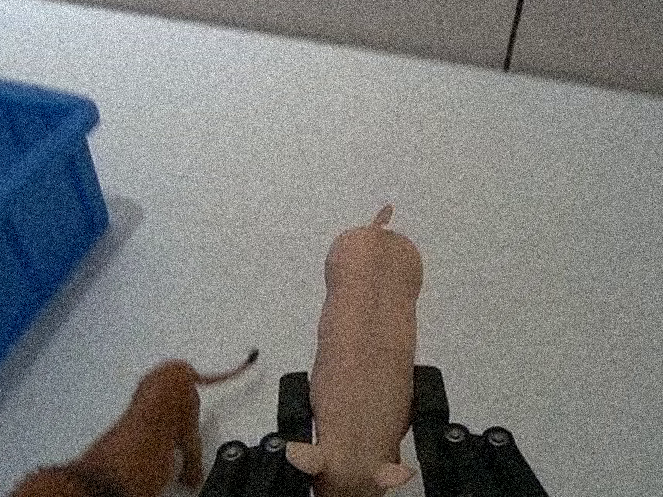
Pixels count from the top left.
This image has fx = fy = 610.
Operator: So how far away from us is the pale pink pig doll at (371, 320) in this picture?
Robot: 16.4cm
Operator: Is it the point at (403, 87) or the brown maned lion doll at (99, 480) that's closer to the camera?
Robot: the brown maned lion doll at (99, 480)
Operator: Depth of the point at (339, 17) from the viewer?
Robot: 48.7cm
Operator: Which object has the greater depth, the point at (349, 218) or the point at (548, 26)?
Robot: the point at (548, 26)
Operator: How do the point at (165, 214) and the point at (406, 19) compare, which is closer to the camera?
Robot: the point at (165, 214)
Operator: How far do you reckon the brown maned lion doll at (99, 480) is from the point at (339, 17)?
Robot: 41.3cm
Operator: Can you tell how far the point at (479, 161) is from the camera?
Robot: 38.3cm
